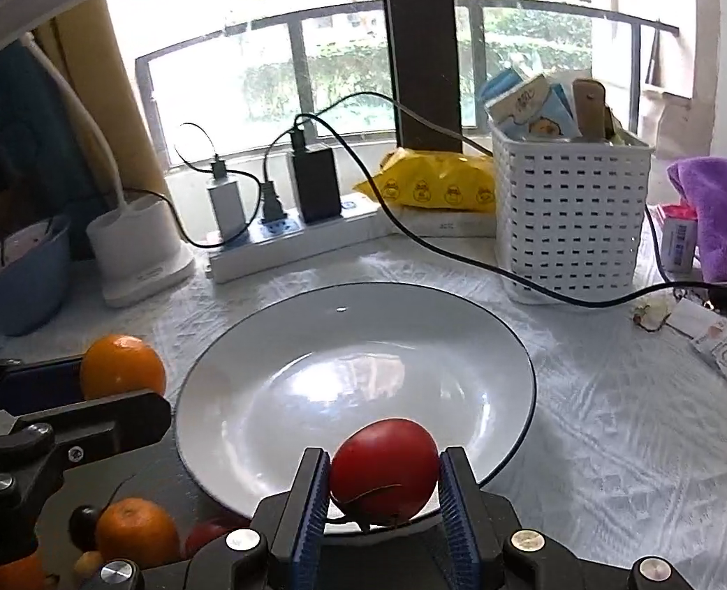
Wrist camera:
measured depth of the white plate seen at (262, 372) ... 25 centimeters
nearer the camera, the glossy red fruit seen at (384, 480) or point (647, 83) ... the glossy red fruit seen at (384, 480)
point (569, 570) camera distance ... 6 centimeters
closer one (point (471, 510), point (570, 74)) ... point (471, 510)
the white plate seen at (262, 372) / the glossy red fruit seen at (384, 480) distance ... 16 centimeters
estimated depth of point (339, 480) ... 11 centimeters
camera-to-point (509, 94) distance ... 25 centimeters
